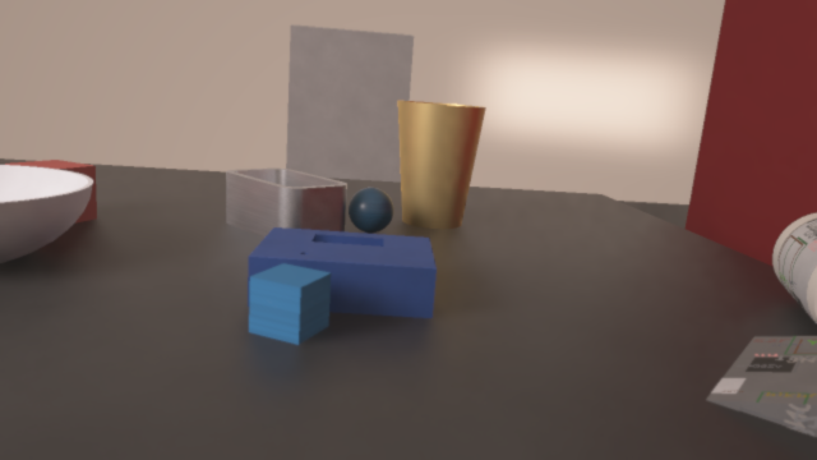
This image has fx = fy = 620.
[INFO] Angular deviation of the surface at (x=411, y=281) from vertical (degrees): 0 degrees
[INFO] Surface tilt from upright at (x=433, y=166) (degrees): 6 degrees
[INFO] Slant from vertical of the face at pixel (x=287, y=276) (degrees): 90 degrees
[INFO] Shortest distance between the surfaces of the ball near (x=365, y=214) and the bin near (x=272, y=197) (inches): 0.3in
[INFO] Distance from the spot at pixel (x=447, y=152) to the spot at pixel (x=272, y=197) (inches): 6.5in
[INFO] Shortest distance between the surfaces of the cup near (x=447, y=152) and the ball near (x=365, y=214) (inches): 1.3in
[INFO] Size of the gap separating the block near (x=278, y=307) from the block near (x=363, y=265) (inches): 0.4in
